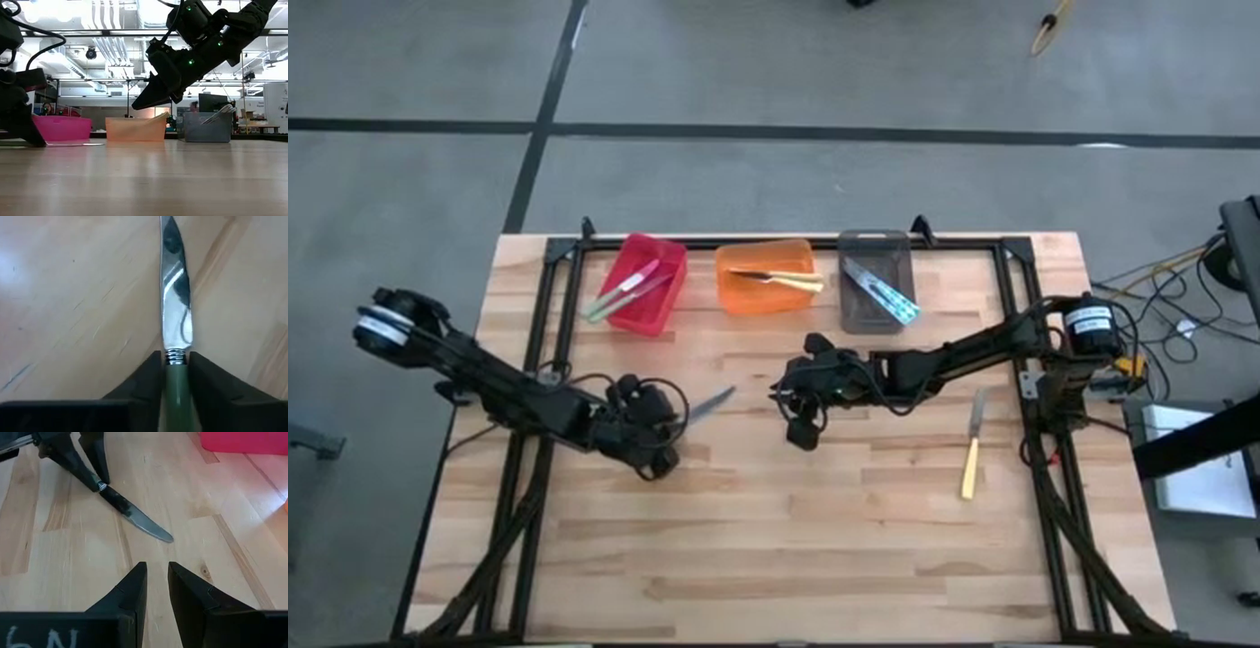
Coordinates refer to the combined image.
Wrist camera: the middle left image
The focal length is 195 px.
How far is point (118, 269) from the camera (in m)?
0.116
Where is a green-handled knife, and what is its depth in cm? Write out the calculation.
Location: (176, 345)
Opposite edges: (161, 324), (192, 323)
Span in pixels = sqrt((192 - 161)^2 + (324 - 323)^2) = 31 px
True span: about 1.5 cm
Depth = focal length * true span / span in pixels = 195 * 1.5 / 31 = 9.4 cm
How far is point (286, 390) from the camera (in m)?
0.095
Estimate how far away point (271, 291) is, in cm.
11.2
